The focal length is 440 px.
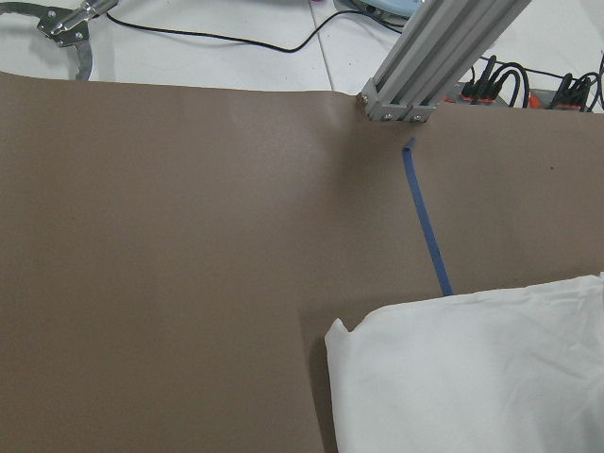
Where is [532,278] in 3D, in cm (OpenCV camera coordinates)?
(21.1, 4.6, 40.2)

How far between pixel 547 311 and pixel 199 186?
31.1 cm

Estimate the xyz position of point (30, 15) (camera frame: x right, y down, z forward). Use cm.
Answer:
(-27.8, -21.9, 44.6)

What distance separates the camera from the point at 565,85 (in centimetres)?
64.2

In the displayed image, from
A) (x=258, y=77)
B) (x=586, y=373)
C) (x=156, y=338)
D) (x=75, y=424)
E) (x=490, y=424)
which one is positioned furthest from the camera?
(x=258, y=77)

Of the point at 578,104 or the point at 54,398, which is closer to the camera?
the point at 54,398

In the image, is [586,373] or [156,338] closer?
[156,338]

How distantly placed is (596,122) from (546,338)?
319 millimetres

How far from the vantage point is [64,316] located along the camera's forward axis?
0.27 metres

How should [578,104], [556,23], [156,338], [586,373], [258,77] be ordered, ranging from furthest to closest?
[556,23] → [578,104] → [258,77] → [586,373] → [156,338]

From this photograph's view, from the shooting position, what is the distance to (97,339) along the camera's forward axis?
267 millimetres

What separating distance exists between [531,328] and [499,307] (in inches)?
1.32

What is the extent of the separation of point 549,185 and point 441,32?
0.23 metres

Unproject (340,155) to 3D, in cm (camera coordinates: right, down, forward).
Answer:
(3.3, -6.5, 38.5)

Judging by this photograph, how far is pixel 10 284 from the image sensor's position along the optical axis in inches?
10.38

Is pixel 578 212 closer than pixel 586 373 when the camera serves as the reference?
No

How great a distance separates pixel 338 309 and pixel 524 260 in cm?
19.8

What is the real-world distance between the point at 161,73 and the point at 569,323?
0.48 metres

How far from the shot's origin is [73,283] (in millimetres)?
275

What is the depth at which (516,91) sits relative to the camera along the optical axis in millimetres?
568

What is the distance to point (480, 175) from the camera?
0.43m

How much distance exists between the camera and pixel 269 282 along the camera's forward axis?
0.32 m

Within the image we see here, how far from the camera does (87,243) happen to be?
0.29 meters
